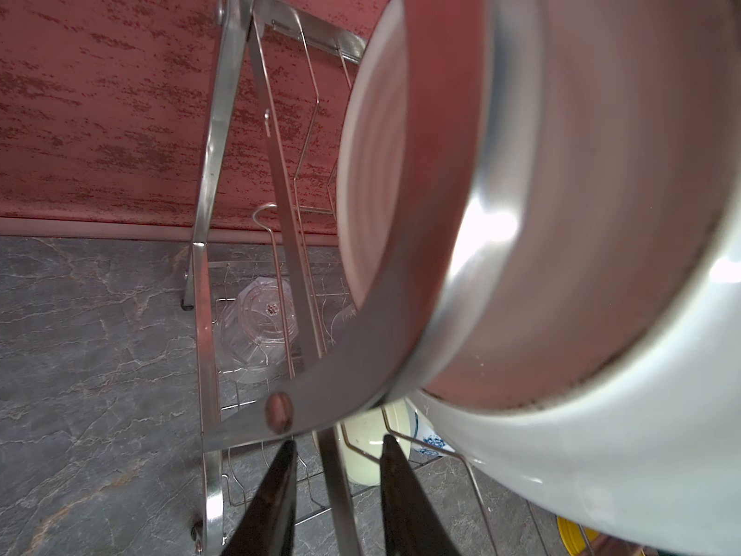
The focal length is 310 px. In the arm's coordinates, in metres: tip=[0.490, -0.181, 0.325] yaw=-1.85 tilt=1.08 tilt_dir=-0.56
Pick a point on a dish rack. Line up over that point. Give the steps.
Dish rack: at (241, 22)
Going straight down, the gripper lands at: (335, 457)
Offset right in the picture ≈ -0.056 m
Offset up in the picture ≈ 0.169 m
Picture right, in the arm's axes = (cos(yaw), sin(yaw)) = (cos(-1.85), sin(-1.85)) = (-0.276, -0.961)
Picture up, in the arm's axes = (-sin(yaw), cos(yaw)) = (0.961, -0.276)
Move = offset right × picture right + offset up × picture up = -0.056 × (-0.276, -0.961) + 0.169 × (0.961, -0.276) = (0.178, 0.007) m
New position = tip + move = (0.490, -0.181) + (0.178, 0.007) = (0.668, -0.174) m
Distance to move = √(0.178² + 0.007²) = 0.178 m
Lined up already (within 0.02 m)? 0.178 ≥ 0.02, so no
